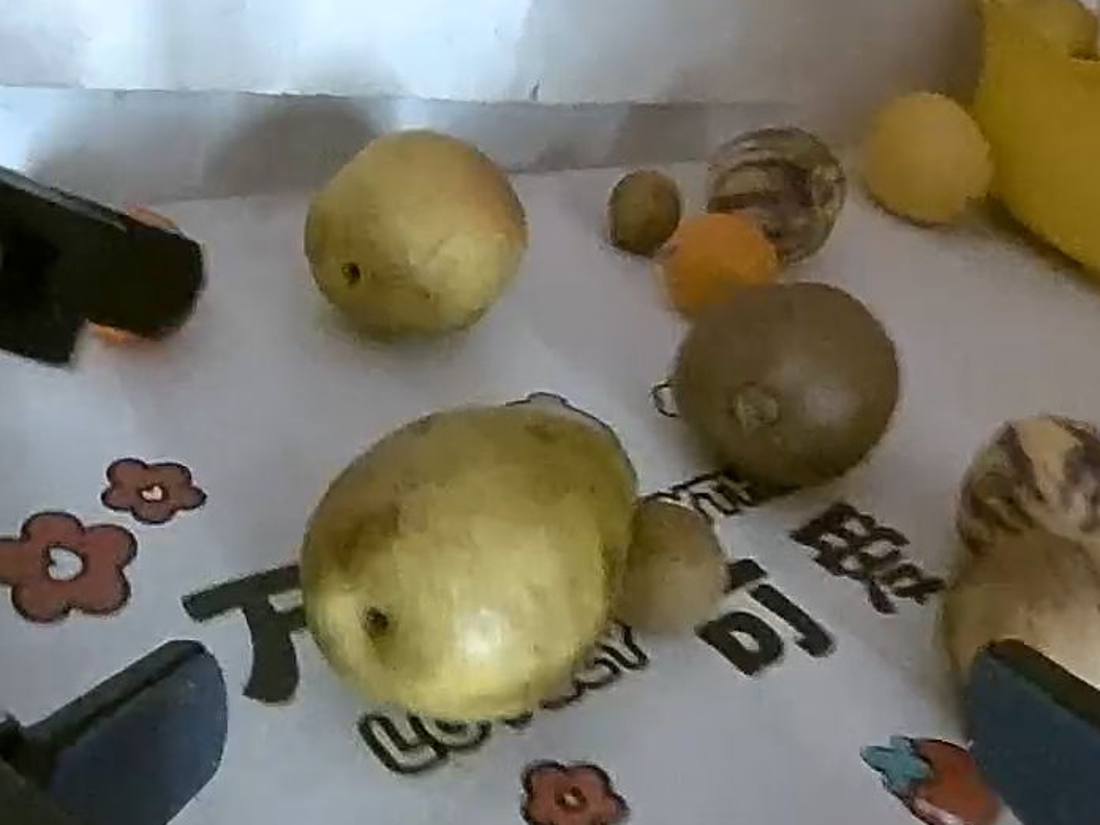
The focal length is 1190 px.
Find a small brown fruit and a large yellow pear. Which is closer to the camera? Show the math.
Small brown fruit: pixel (675, 563), depth: about 23.7 cm
Large yellow pear: pixel (471, 576), depth: about 18.2 cm
Compare the depths: 18.2 < 23.7
Closer to the camera: large yellow pear
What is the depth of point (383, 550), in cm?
18.2
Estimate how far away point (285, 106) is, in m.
0.353
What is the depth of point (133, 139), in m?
0.325
